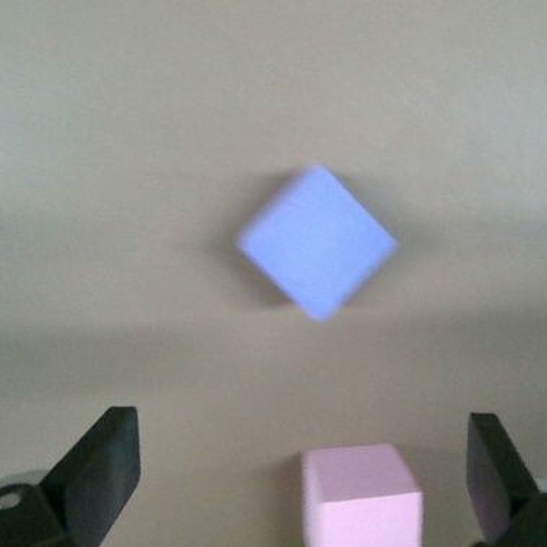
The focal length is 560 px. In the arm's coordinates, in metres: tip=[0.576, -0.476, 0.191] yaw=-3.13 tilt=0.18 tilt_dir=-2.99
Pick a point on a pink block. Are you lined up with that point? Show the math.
Pink block: at (362, 507)
Going straight down, the gripper lands at: (269, 308)
Error right in the image ~ 0.047 m
Error up in the image ~ -0.105 m
Image right, in the arm's axes = (cos(yaw), sin(yaw)) = (cos(-3.13), sin(-3.13)) = (-1.000, -0.012)
Image up, in the arm's axes = (-sin(yaw), cos(yaw)) = (0.012, -1.000)
Move = error right * image right + error up * image up = 0.047 * (-1.000, -0.012) + (-0.105) * (0.012, -1.000) = (-0.048, 0.104) m
Target = tip + move = (0.576, -0.476) + (-0.048, 0.104) = (0.528, -0.372) m
Distance to move = sqrt((-0.048)**2 + 0.104**2) = 0.115 m
Lined up (within 0.02 m)? 0.115 >= 0.02, so no
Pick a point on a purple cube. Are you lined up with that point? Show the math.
Purple cube: at (318, 243)
Going straight down, the gripper lands at: (269, 308)
Error right in the image ~ 0.024 m
Error up in the image ~ 0.047 m
Image right, in the arm's axes = (cos(yaw), sin(yaw)) = (cos(-3.13), sin(-3.13)) = (-1.000, -0.012)
Image up, in the arm's axes = (-sin(yaw), cos(yaw)) = (0.012, -1.000)
Move = error right * image right + error up * image up = 0.024 * (-1.000, -0.012) + 0.047 * (0.012, -1.000) = (-0.023, -0.047) m
Target = tip + move = (0.576, -0.476) + (-0.023, -0.047) = (0.553, -0.523) m
Distance to move = sqrt((-0.023)**2 + (-0.047)**2) = 0.052 m
Lined up (within 0.02 m)? 0.052 >= 0.02, so no
